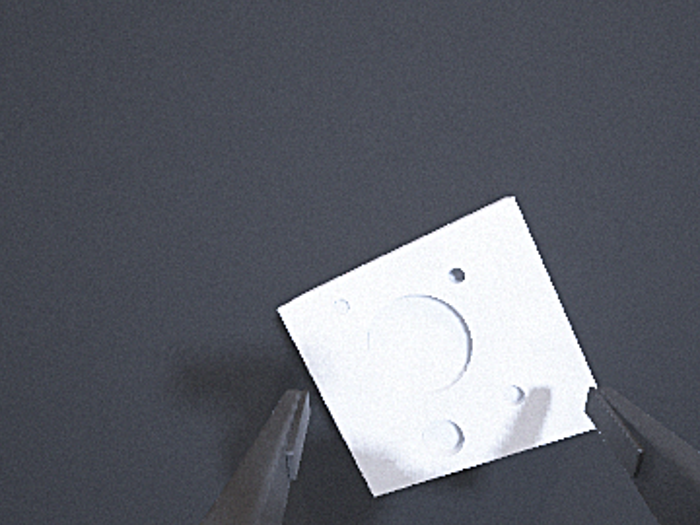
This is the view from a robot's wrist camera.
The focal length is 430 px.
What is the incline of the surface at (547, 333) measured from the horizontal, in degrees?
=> about 0 deg
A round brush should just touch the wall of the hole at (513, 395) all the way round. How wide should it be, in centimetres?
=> about 1.0 cm
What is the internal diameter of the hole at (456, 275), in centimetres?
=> about 0.7 cm
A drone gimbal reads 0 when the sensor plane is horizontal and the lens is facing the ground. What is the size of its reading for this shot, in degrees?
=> about 16 deg
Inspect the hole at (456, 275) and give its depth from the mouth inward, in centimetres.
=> about 0.9 cm
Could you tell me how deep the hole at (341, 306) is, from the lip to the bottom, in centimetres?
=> about 0.4 cm
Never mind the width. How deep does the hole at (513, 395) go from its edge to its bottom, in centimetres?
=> about 0.4 cm
